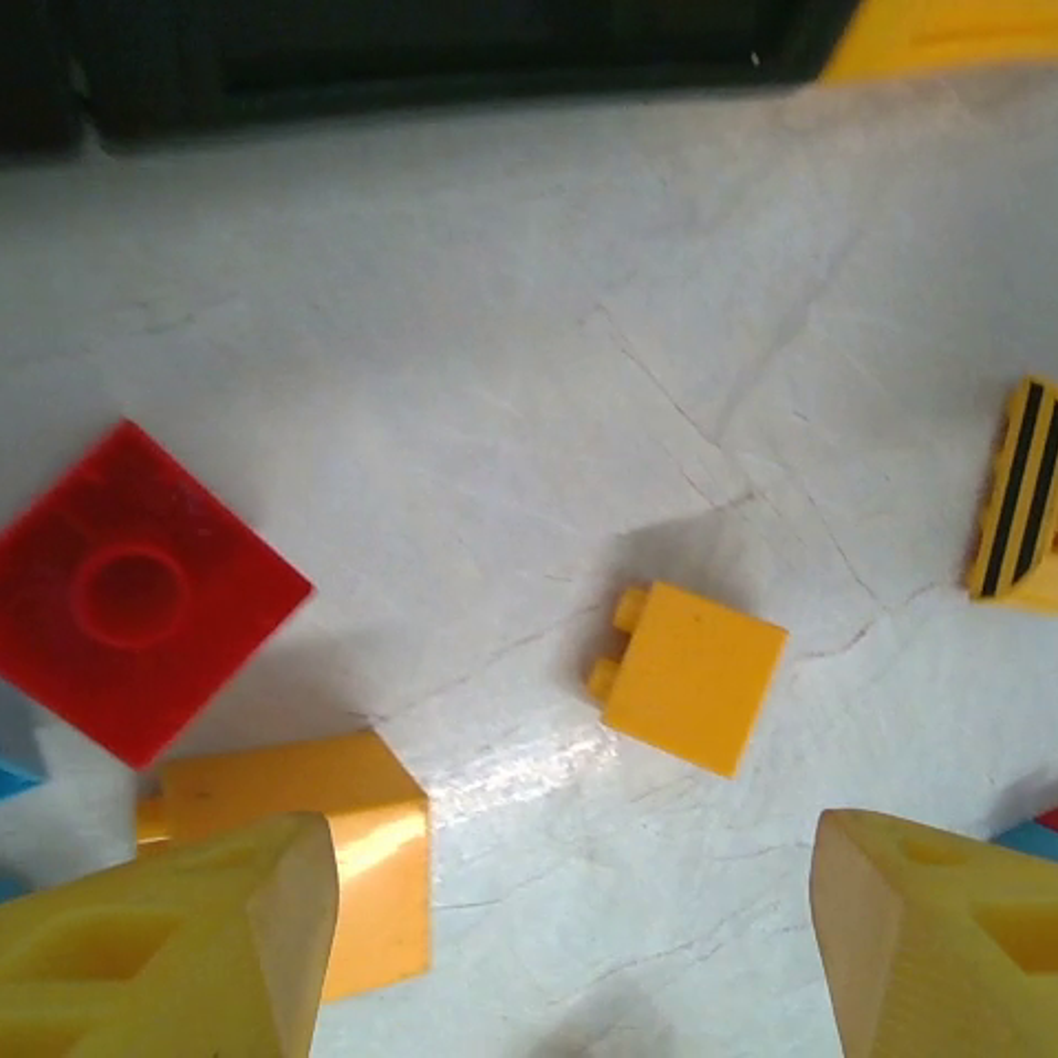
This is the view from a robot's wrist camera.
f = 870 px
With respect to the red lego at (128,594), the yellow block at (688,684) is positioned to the right in the frame.
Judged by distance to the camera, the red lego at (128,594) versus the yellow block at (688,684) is closer.
